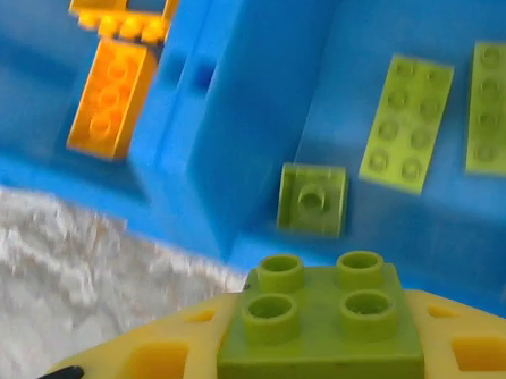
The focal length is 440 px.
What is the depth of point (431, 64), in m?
0.220
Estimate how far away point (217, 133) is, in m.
0.149
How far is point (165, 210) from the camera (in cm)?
16.6
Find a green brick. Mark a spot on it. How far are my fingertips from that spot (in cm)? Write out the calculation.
Where the fingertips would meet: pixel (322, 315), depth ≈ 9.3 cm
Green brick: pixel (321, 343), depth ≈ 6.5 cm
Ahead = object depth - fingertip depth = 6.5 - 9.3 = -2.8 cm
Right of the fingertips ≈ 0.0 cm
Down from the fingertips ≈ -0.7 cm
Total distance = sqrt(ahead^2 + right^2 + down^2) = sqrt((-2.8)^2 + 0.0^2 + (-0.7)^2) = 2.9 cm
